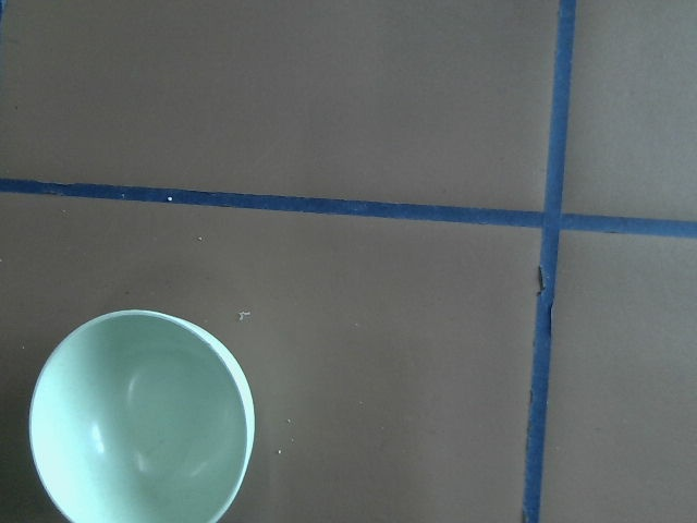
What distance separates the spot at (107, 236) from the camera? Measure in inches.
14.0 in
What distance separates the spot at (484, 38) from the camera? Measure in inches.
12.6 in
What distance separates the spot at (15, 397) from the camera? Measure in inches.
14.3 in
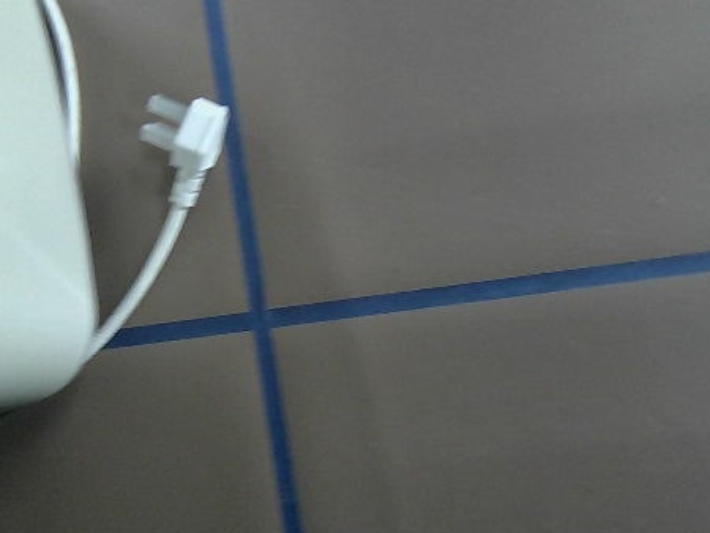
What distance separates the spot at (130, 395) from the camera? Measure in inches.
15.1 in
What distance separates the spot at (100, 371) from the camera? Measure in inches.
15.2 in
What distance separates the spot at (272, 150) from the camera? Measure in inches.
15.1 in
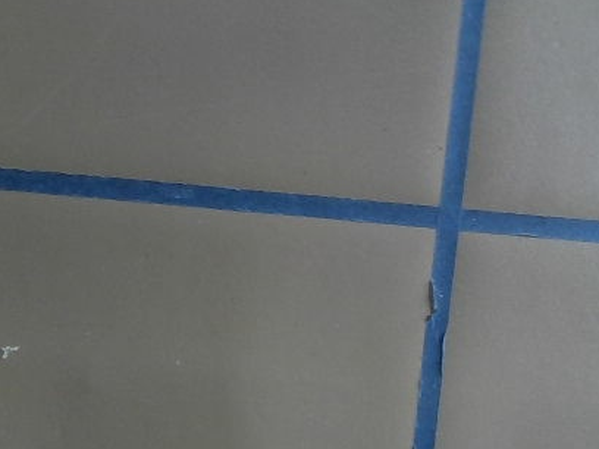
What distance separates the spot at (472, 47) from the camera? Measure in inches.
12.0 in
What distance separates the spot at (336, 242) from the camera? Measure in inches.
12.1 in
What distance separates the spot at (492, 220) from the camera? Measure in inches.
12.0 in
